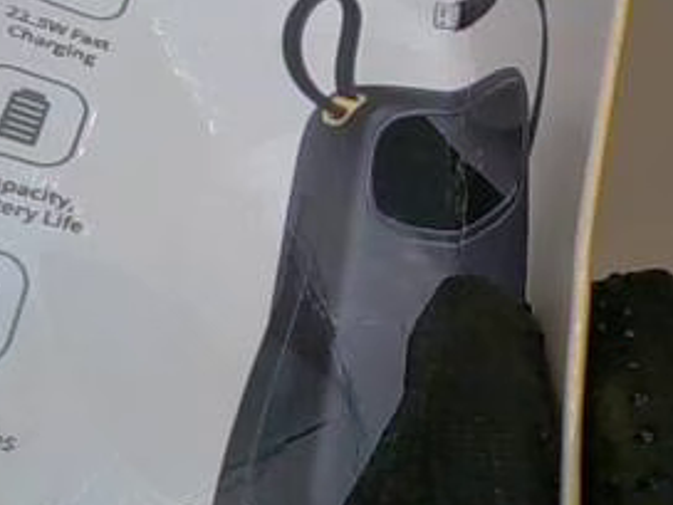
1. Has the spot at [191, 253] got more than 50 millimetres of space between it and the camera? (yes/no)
Yes
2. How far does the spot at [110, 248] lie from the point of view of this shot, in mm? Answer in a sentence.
Looking through the camera, the spot at [110, 248] is about 125 millimetres away.
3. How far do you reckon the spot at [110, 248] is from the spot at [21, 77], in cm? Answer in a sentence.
The actual distance between the spot at [110, 248] and the spot at [21, 77] is close to 2.7 centimetres.
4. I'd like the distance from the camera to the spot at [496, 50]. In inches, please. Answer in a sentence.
In this image, the depth of the spot at [496, 50] is roughly 4.9 inches.
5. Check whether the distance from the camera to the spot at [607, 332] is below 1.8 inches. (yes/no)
No
